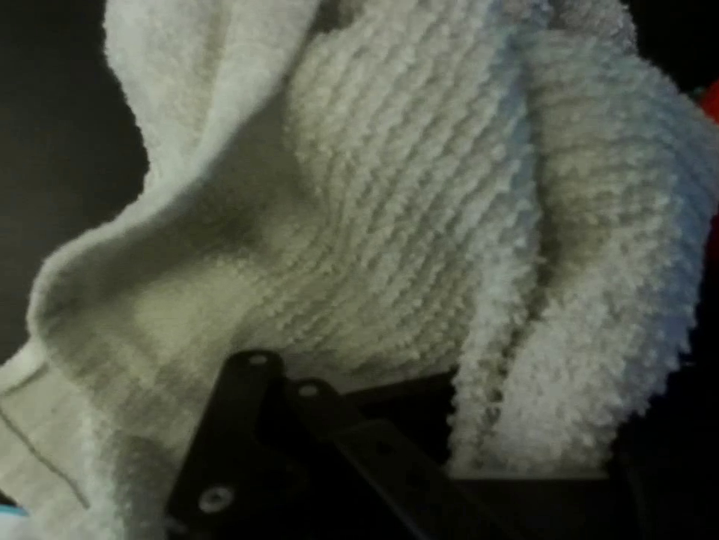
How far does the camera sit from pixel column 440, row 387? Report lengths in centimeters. The distance between the lens and pixel column 440, row 387 is 11.6 centimeters.
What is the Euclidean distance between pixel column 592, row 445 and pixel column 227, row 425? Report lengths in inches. The vector from pixel column 592, row 445 to pixel column 227, row 425 has a length of 2.6 inches.
